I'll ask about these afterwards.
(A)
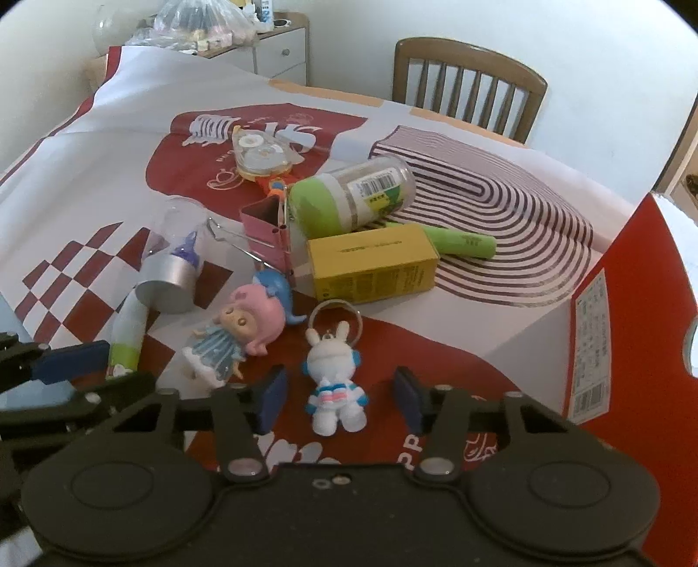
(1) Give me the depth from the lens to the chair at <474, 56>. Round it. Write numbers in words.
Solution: sixty-eight centimetres
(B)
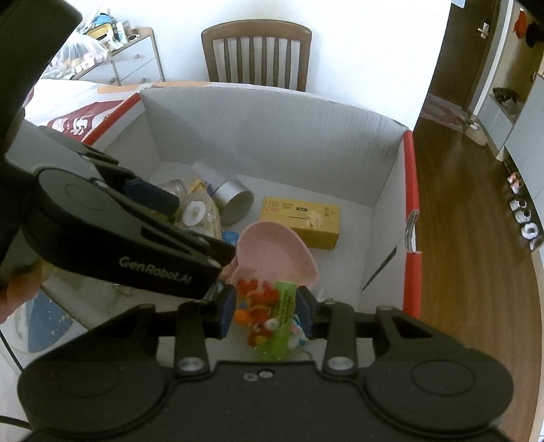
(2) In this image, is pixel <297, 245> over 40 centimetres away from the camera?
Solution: no
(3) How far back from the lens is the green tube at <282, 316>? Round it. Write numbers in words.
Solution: seventeen centimetres
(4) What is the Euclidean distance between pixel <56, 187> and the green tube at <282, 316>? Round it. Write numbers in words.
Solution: fifteen centimetres
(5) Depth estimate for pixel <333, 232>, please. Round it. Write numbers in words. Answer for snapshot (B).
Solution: twenty-one centimetres
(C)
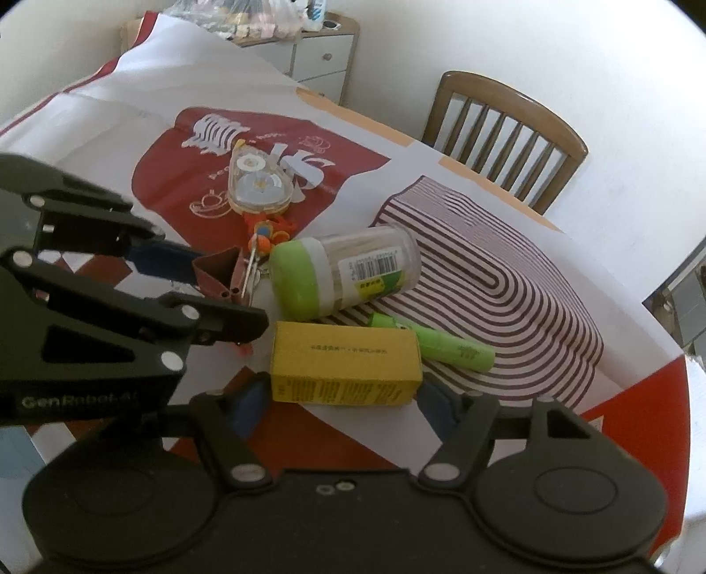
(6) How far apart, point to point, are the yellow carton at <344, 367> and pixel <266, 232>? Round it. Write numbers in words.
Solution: eleven centimetres
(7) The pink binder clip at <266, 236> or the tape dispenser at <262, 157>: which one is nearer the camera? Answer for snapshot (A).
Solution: the pink binder clip
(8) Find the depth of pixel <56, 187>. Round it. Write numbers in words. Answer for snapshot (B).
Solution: six centimetres
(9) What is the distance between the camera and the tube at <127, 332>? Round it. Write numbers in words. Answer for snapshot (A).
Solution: sixteen centimetres
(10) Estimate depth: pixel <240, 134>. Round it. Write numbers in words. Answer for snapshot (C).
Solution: twenty-seven centimetres
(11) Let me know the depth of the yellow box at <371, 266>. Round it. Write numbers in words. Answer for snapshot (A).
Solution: seventeen centimetres
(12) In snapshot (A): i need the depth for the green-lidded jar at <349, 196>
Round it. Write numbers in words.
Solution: twenty centimetres
